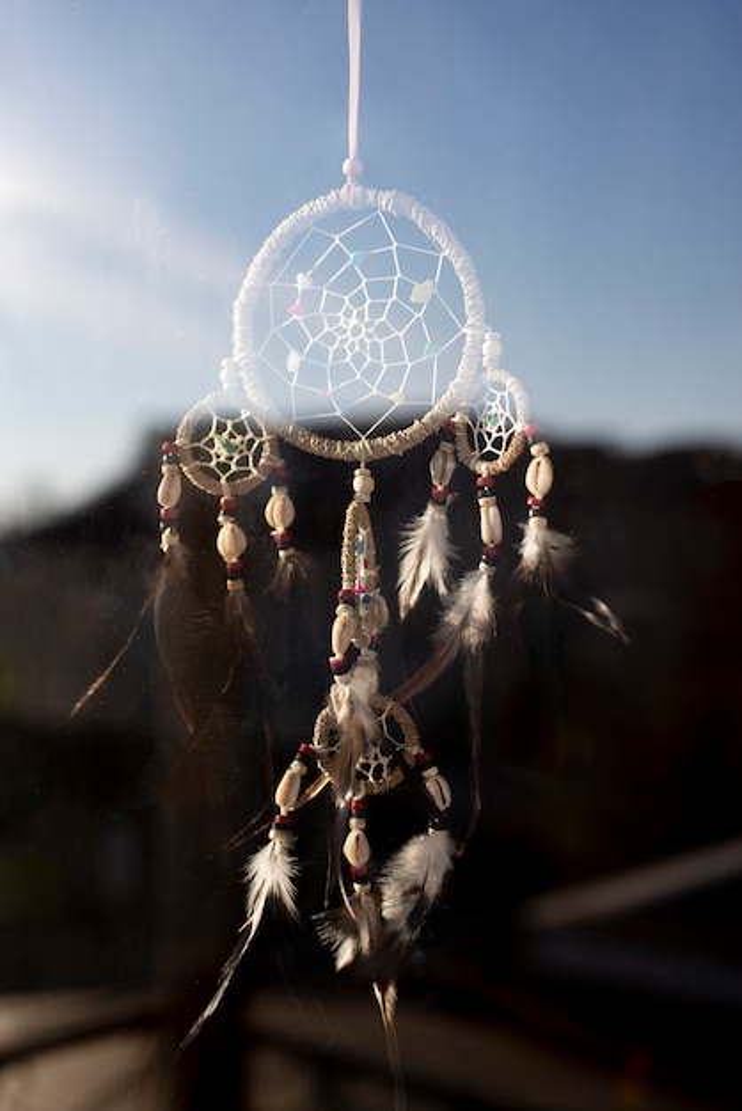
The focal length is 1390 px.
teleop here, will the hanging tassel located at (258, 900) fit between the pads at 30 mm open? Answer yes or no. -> yes
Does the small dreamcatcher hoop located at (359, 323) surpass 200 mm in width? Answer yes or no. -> no
